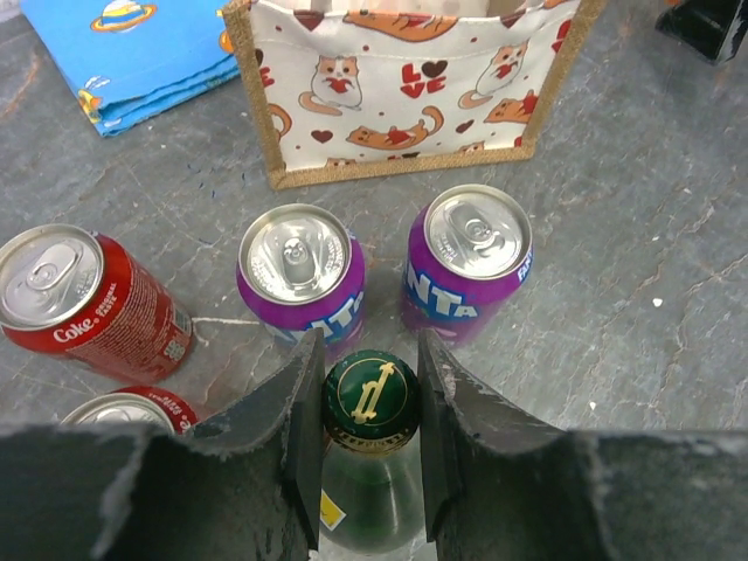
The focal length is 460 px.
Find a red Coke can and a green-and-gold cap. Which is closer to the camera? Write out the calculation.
Red Coke can: pixel (78, 300), depth ~ 20.9 cm
Green-and-gold cap: pixel (369, 394), depth ~ 11.5 cm
Compare the depths: 11.5 < 20.9
Closer to the camera: green-and-gold cap
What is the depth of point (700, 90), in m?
0.422
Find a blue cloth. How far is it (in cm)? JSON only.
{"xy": [133, 59], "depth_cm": 39.8}
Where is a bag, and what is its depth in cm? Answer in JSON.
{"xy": [359, 92], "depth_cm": 28.2}
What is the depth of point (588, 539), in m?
0.030
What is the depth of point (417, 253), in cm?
23.1
